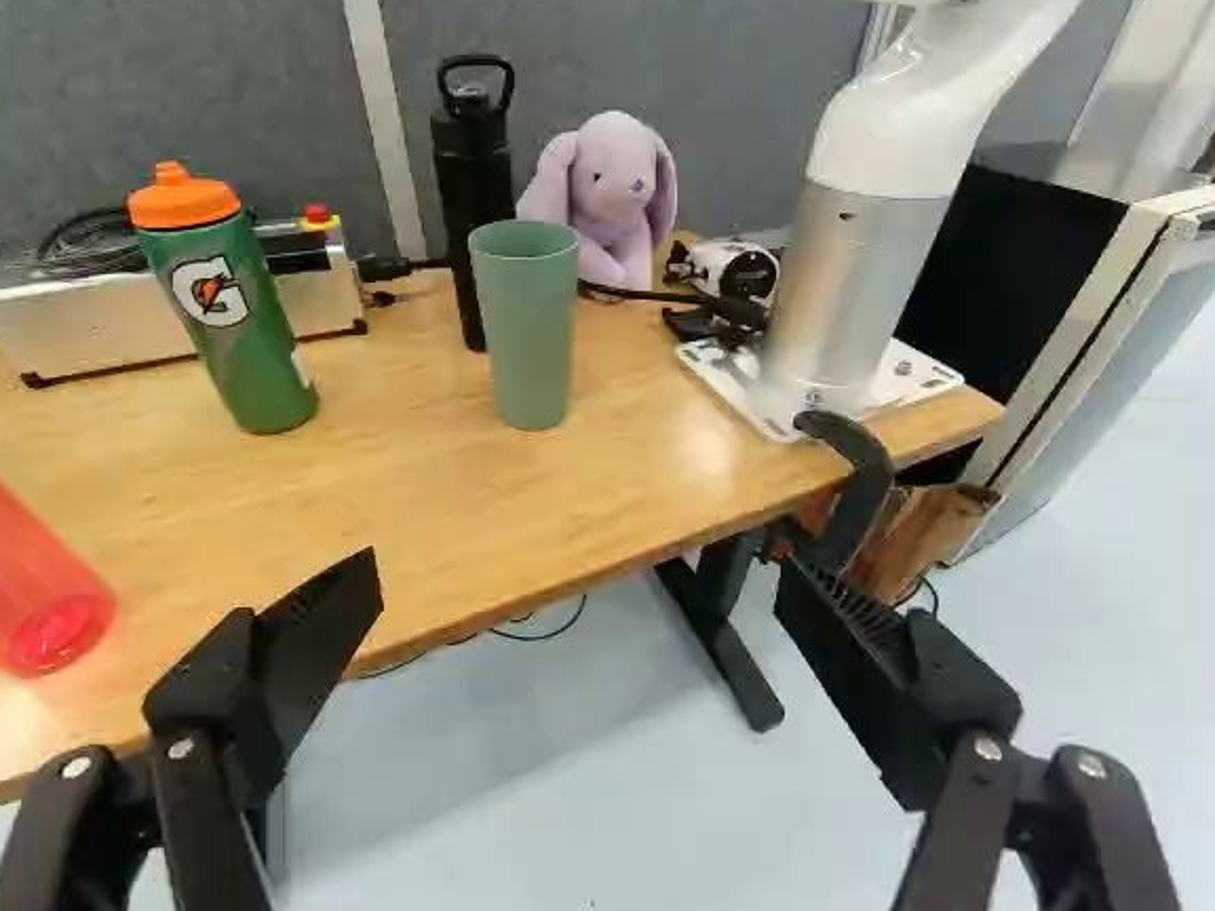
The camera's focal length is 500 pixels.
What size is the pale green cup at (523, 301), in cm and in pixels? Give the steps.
Real size ~ 17.8 cm
Edges: (523, 222), (523, 429)
Size in the image = 429 - 222 = 207 px
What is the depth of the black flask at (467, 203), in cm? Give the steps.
Real size ~ 6.6 cm
Edges: (441, 203), (513, 203)
Size in the image = 513 - 441 = 72 px
Depth = focal length * real size / size in the image = 500 * 6.6 / 72 = 45.8 cm
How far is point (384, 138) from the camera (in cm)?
67.5
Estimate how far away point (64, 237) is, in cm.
52.9
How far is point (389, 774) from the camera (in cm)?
81.0
